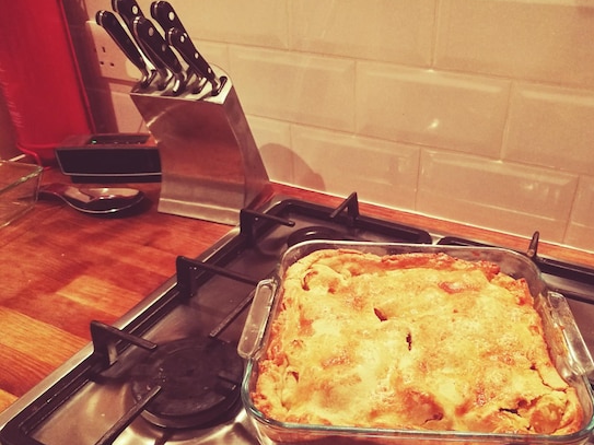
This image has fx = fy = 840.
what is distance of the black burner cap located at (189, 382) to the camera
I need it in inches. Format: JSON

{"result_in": 25.5}

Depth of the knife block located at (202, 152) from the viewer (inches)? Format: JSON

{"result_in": 34.3}

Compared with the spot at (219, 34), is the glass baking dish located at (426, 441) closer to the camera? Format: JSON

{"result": true}

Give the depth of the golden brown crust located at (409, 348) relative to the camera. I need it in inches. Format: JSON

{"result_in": 24.5}

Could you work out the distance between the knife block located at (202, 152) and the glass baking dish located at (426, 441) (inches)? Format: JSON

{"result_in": 17.5}

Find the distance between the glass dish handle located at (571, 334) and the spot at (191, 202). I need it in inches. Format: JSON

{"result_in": 17.5}

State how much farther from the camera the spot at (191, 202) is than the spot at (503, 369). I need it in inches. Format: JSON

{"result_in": 11.8}

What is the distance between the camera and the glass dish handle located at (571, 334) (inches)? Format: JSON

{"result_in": 24.3}

